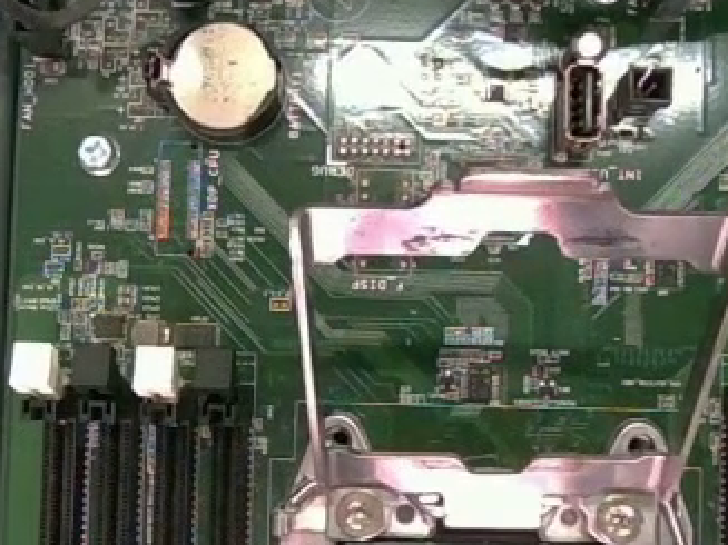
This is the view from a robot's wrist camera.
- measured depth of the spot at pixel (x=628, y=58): 16.8 cm.
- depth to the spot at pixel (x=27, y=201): 17.3 cm.
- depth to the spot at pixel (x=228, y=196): 17.1 cm.
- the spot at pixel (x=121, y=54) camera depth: 17.5 cm.
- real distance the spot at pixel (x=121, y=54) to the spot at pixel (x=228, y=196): 3.4 cm.
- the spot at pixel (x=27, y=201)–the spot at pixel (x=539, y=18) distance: 10.4 cm.
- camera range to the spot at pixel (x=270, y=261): 16.9 cm.
